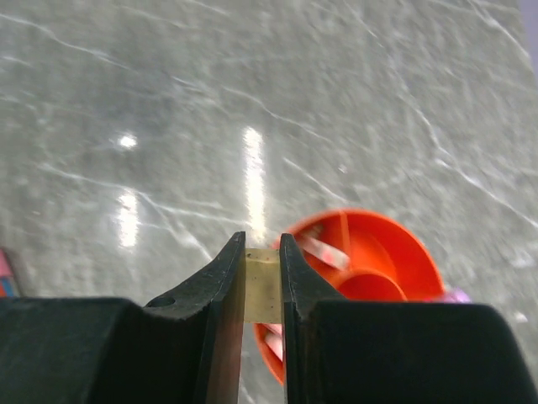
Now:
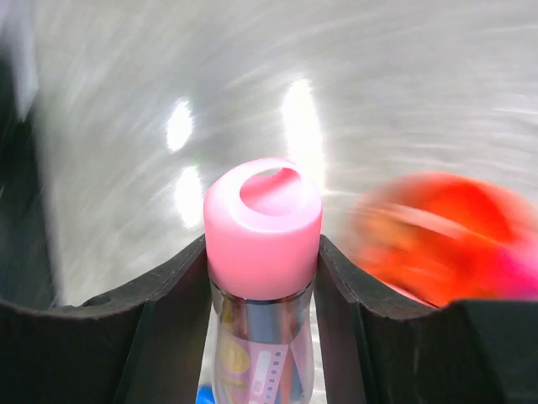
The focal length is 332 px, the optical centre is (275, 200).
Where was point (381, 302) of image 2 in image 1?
on the gripper
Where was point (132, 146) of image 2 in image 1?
[26, 148]
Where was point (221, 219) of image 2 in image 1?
moved
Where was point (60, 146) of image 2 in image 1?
out of view
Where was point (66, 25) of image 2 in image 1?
out of view
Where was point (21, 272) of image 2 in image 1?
out of view
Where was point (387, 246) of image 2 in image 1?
hidden
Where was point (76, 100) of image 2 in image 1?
out of view
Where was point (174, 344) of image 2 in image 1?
on the gripper
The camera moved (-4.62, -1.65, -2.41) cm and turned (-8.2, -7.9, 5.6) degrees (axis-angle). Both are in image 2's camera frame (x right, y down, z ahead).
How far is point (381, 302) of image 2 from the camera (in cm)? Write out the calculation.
In image 1: it moves with the camera, so can't triangulate
Depth by eye ≈ 7.4 cm
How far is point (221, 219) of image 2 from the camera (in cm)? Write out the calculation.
In image 1: it moved, so can't triangulate
Depth by eye ≈ 10.5 cm
